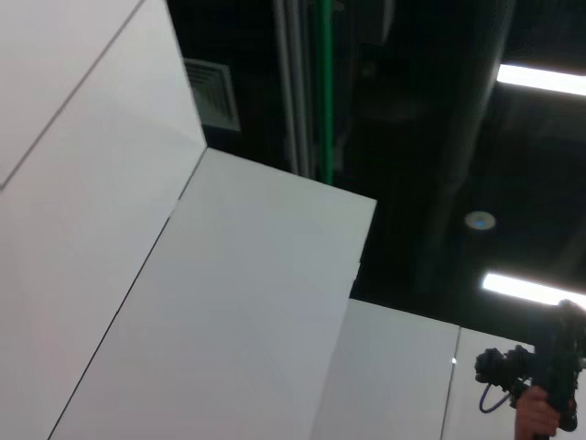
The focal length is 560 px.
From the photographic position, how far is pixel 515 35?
2845mm

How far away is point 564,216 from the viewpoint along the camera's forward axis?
12.764 ft

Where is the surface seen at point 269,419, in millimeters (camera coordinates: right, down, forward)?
(-28, 314, 896)

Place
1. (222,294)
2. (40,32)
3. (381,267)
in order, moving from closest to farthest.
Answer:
1. (40,32)
2. (222,294)
3. (381,267)

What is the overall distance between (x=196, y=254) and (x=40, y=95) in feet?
1.48

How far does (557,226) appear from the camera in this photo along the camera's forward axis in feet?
13.10

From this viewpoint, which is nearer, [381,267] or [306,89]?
[306,89]

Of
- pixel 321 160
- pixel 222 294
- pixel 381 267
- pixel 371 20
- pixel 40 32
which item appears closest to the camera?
pixel 40 32

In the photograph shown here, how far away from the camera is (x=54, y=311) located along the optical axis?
31.29 inches

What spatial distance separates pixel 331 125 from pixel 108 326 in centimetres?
239.6

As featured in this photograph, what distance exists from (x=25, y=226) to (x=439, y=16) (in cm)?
251.8

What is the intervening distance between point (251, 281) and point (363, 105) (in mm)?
2513

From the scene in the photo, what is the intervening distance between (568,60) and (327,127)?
1284 millimetres

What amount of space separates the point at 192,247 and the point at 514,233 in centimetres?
363.7

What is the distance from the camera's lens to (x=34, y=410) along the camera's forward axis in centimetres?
79.3

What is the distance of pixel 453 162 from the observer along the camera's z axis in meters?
3.58

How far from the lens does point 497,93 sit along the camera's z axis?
315.6cm

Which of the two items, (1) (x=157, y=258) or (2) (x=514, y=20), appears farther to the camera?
(2) (x=514, y=20)

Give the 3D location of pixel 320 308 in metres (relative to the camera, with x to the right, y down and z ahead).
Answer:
(0.063, 0.160, 1.043)

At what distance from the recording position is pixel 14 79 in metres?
0.64

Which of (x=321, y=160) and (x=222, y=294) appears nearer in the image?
(x=222, y=294)

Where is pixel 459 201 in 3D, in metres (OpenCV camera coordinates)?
(1.239, -0.157, 4.032)

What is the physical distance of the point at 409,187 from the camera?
12.858 feet
